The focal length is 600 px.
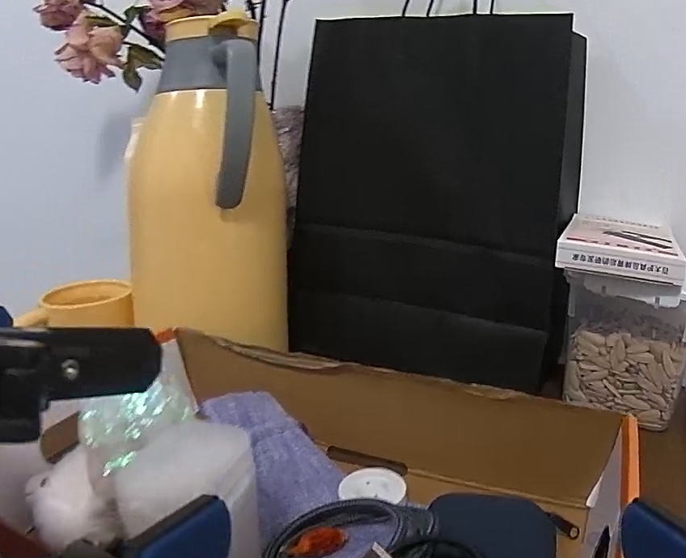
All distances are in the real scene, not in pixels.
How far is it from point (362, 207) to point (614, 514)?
0.38 m

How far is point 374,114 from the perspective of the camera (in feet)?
1.77

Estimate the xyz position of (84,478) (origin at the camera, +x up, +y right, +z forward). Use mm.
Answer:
(-99, -140, 285)

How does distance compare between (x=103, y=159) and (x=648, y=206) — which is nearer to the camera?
(x=648, y=206)

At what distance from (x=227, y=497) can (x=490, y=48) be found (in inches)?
15.94

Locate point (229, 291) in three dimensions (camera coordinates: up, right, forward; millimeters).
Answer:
(-9, -92, 482)

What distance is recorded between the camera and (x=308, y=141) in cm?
57.3

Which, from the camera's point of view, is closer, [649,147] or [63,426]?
[63,426]

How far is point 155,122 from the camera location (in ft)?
1.56

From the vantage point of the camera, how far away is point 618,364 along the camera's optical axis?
1.450 ft

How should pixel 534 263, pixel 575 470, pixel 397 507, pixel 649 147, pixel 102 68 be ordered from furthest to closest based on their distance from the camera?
pixel 102 68 → pixel 649 147 → pixel 534 263 → pixel 575 470 → pixel 397 507

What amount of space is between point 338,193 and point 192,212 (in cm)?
15.7

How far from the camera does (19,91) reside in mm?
977

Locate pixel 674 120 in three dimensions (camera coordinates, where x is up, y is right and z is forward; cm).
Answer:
(16.2, 30.8, 49.9)

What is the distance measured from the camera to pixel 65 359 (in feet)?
0.45

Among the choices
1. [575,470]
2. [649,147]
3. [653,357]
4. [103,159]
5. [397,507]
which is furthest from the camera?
[103,159]

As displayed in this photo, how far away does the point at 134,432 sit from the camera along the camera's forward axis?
0.26 meters

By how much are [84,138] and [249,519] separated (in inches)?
32.49

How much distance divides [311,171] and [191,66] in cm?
16.5

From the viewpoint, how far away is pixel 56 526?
0.849 ft

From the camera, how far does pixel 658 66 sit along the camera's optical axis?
49.7 centimetres

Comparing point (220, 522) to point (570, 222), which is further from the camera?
point (570, 222)

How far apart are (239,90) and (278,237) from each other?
0.14 meters
